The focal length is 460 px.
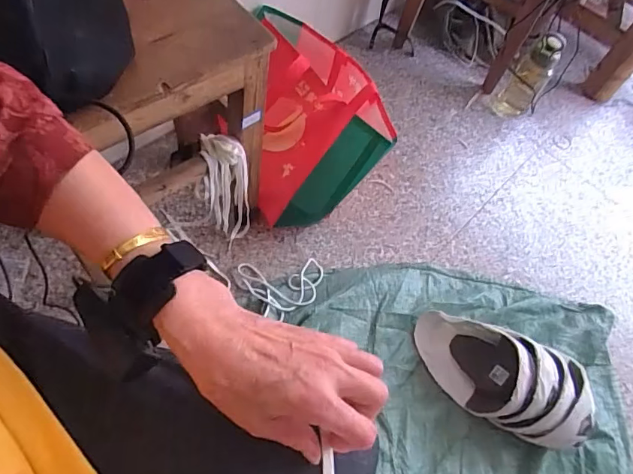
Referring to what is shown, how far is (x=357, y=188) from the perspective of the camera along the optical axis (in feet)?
3.324

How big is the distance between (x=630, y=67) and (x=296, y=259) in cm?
94.8

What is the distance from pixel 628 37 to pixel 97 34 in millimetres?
1160

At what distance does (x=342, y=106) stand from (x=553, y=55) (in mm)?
496

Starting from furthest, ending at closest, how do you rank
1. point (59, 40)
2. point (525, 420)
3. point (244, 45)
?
1. point (525, 420)
2. point (244, 45)
3. point (59, 40)

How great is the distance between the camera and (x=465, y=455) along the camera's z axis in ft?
2.493

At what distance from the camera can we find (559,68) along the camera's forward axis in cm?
120.2

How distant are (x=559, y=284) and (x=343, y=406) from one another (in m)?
0.796

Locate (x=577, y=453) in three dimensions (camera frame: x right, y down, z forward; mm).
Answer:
(433, 359, 760)

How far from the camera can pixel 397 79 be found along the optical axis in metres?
1.233

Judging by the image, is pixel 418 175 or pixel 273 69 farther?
pixel 418 175

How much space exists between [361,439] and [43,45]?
1.504ft

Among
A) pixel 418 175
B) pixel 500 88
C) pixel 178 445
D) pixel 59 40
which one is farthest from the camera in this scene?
pixel 500 88

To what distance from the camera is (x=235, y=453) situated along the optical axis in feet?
1.076

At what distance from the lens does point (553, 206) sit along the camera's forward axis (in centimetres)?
102.9

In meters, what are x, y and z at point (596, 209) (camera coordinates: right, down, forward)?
(0.634, -0.062, 1.028)

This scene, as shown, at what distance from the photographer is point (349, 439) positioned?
0.304m

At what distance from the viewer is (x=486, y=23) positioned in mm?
1244

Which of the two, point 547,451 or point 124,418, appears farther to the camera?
point 547,451

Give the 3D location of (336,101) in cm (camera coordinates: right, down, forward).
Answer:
(3.9, -27.1, 92.3)

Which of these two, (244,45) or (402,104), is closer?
(244,45)

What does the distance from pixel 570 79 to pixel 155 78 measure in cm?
115.3

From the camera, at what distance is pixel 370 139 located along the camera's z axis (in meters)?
0.779
